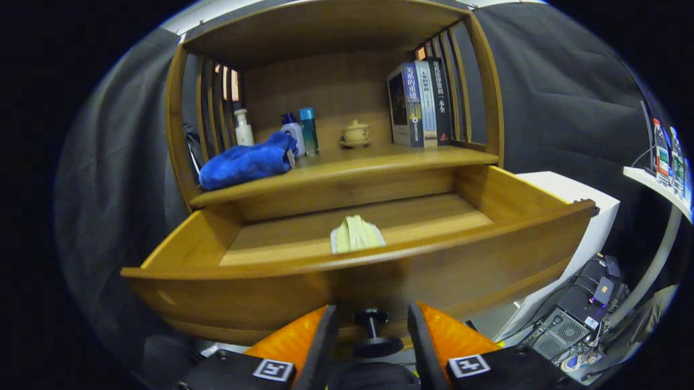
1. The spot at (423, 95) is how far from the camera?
45.0 cm.
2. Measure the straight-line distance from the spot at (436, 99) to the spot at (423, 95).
3.4 cm.
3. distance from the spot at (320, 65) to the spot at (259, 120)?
27.8 cm.
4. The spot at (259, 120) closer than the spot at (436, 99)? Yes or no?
No.
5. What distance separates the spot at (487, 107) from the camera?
31.4 cm.
